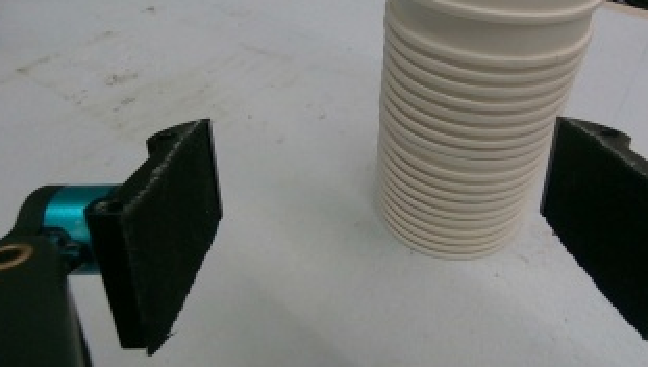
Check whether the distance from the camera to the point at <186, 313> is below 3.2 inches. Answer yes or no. no
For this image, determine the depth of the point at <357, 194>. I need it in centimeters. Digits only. 23.1
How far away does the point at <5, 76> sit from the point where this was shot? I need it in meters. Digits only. 0.322
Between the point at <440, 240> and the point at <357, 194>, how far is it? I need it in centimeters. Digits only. 5.3
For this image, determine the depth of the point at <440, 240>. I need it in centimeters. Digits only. 19.5
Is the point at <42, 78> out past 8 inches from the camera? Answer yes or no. yes
